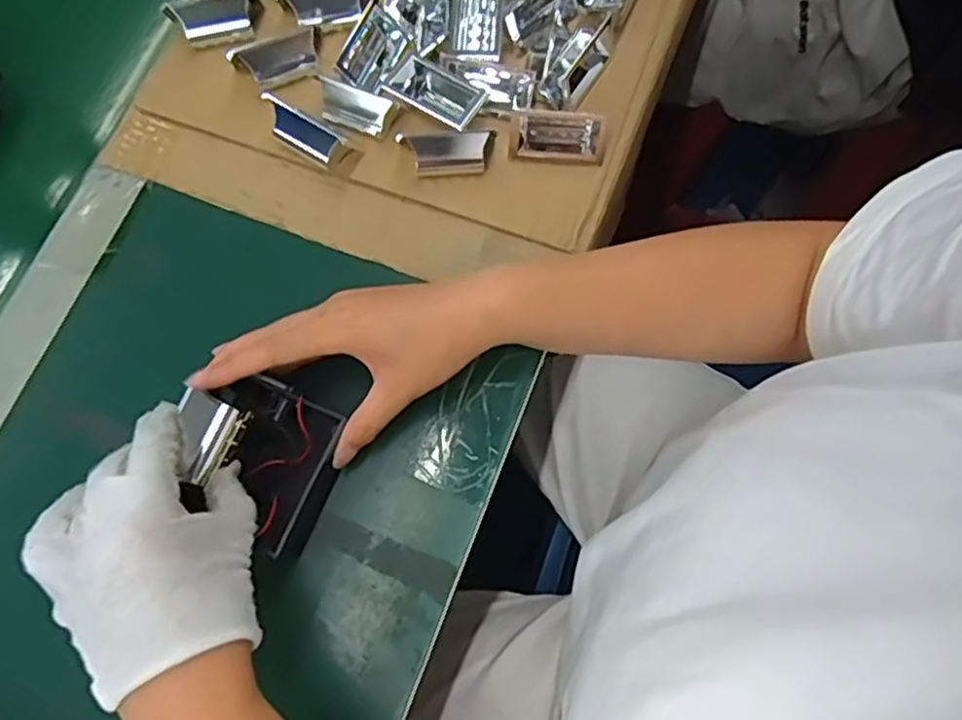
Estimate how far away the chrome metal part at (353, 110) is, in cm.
46.6
